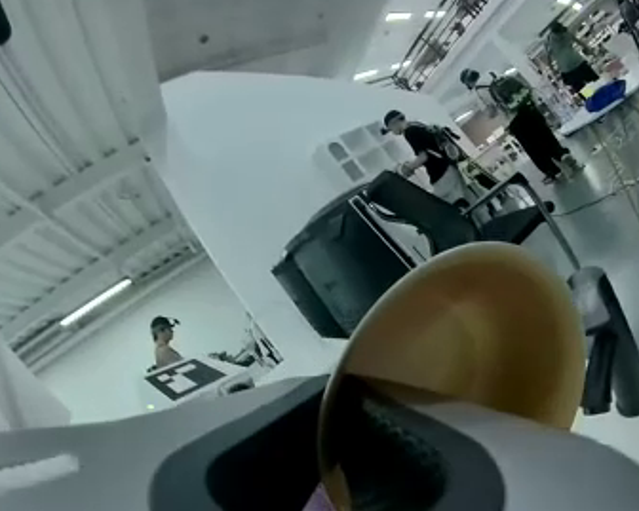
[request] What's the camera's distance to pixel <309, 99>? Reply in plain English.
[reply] The z-distance from the camera to pixel <309, 99> is 127.4 in.
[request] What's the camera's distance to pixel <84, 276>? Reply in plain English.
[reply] The z-distance from the camera to pixel <84, 276> is 128.5 in.
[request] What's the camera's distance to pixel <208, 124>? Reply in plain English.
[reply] The z-distance from the camera to pixel <208, 124> is 107.7 in.
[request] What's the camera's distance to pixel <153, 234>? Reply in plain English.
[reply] The z-distance from the camera to pixel <153, 234> is 141.2 in.
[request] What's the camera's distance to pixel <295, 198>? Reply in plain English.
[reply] The z-distance from the camera to pixel <295, 198> is 108.7 in.
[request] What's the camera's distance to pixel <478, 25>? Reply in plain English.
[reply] The z-distance from the camera to pixel <478, 25> is 147.9 in.
